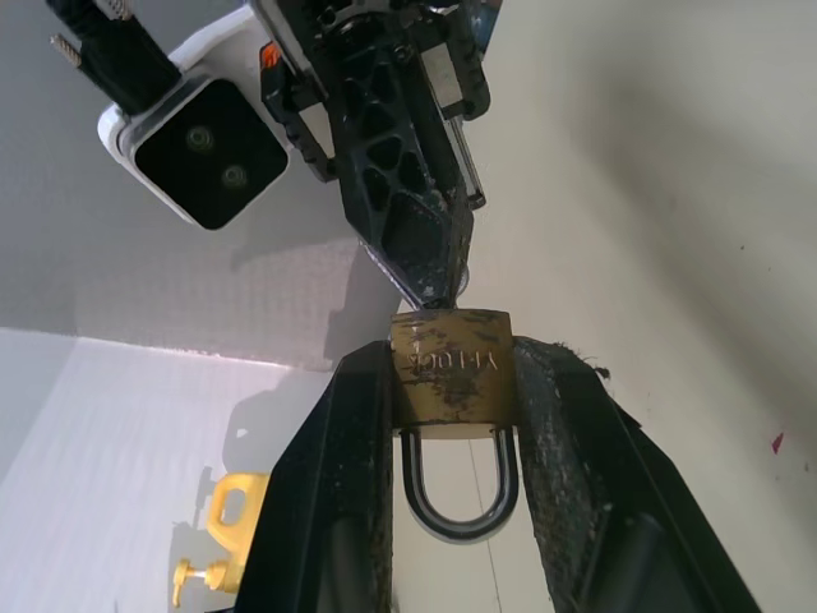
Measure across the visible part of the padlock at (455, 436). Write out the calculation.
Actual size: about 4.2 cm
Edge pixels: (453, 311), (458, 542)
Size in the image = sqrt((458 - 453)^2 + (542 - 311)^2) = 231 px
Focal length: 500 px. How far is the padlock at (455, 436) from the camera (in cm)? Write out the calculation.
Depth = focal length * actual size / size in the image = 500 * 4.2 / 231 = 9.1 cm
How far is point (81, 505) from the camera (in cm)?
63.7
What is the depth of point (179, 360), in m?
0.82
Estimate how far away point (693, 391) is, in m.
0.19
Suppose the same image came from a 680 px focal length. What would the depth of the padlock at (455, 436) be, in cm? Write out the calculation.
Depth = focal length * actual size / size in the image = 680 * 4.2 / 231 = 12.4 cm
